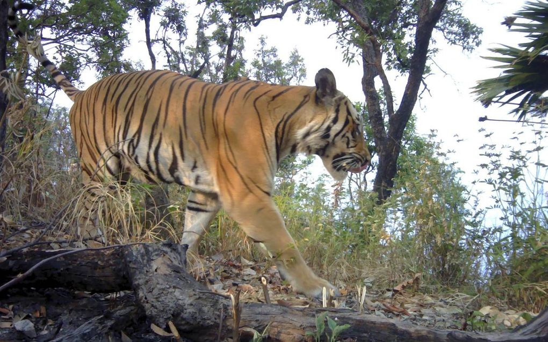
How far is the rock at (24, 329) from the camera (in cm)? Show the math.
Endpoints: (14, 322), (36, 335)
Real size ≈ 12.2 cm
Apparent size = √((36 − 14)² + (335 − 322)²) = 26 px
Focal length ≈ 480 px
Distance = focal length × real size ÷ apparent size = 480 × 12.2 ÷ 26 = 225.2 cm
